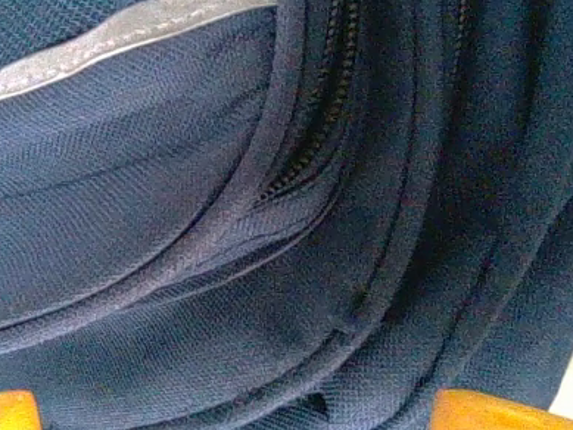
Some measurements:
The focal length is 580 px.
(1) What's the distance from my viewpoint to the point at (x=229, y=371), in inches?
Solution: 5.1 in.
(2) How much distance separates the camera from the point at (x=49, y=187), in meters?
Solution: 0.137 m.
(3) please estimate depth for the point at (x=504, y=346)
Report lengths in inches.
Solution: 5.6 in.
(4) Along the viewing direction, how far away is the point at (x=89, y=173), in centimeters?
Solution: 13.1 cm.
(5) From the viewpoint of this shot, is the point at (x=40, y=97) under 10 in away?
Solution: Yes.
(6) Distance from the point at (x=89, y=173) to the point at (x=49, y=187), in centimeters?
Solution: 1.4 cm.
